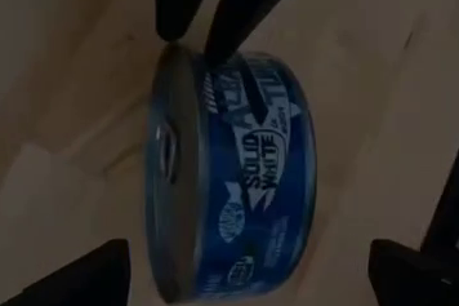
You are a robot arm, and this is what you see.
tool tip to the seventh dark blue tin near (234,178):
0.023 metres
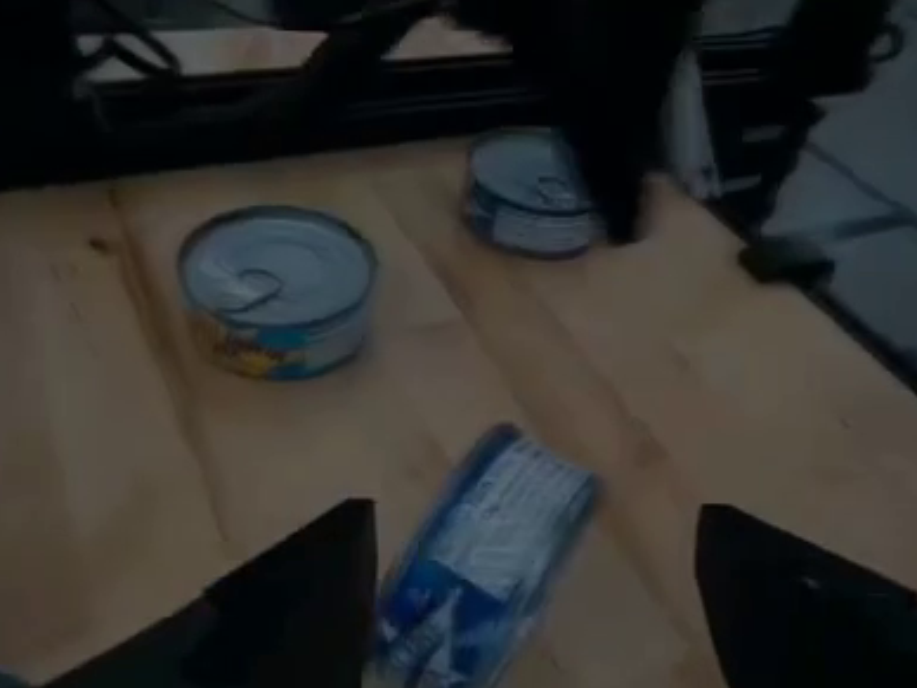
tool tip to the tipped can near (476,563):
0.086 metres
